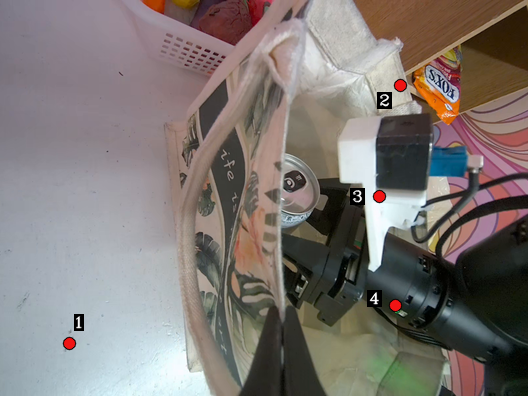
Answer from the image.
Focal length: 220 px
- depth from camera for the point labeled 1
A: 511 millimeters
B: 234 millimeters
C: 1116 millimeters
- B
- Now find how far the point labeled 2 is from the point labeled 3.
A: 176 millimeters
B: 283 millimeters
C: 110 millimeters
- C
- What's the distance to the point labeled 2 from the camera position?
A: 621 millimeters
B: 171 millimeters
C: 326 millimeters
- B
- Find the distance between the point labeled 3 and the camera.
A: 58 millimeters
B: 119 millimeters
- B
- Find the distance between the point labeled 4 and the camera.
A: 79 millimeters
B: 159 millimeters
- B
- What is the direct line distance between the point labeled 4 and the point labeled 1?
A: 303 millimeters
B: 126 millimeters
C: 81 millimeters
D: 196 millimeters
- A
